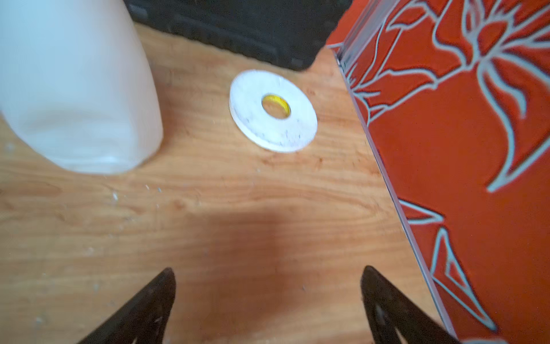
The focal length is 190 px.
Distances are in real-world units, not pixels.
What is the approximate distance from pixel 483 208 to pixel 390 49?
0.944 ft

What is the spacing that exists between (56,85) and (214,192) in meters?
0.117

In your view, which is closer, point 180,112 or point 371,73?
point 180,112

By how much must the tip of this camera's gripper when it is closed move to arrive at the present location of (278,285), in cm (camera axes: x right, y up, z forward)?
(0.8, -4.2, 6.7)

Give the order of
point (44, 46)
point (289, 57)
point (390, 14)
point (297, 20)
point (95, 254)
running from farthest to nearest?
point (390, 14)
point (289, 57)
point (297, 20)
point (95, 254)
point (44, 46)

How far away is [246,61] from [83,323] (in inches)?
12.03

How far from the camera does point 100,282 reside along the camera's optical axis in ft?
0.409

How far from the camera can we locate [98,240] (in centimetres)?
13.4

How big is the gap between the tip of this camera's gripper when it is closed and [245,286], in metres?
0.071

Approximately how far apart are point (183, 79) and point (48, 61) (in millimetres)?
149

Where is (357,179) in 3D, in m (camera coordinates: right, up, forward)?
(0.118, -0.015, 0.257)

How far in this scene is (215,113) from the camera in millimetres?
224

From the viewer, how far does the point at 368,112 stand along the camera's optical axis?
1.325ft

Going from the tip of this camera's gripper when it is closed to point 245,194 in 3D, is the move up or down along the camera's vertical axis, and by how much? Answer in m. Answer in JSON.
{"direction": "up", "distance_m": 0.026}

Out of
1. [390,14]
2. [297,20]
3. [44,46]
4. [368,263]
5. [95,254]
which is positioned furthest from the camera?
[390,14]

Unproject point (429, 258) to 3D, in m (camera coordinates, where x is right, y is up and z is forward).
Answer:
(0.234, -0.124, 0.280)

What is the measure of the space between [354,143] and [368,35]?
0.893 ft

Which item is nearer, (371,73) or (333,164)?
(333,164)

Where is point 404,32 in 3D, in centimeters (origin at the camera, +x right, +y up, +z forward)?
(23.9, 22.1, 33.8)

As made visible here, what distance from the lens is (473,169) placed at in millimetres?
241

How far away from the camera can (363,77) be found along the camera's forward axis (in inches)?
16.64

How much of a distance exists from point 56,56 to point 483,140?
15.34 inches

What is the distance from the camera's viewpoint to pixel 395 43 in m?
0.354

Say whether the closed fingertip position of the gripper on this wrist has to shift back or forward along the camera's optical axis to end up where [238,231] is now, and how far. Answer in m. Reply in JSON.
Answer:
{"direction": "forward", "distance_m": 0.075}

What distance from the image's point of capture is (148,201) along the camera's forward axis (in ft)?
0.514

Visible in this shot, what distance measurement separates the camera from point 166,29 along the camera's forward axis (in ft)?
0.808

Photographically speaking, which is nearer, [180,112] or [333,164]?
[180,112]
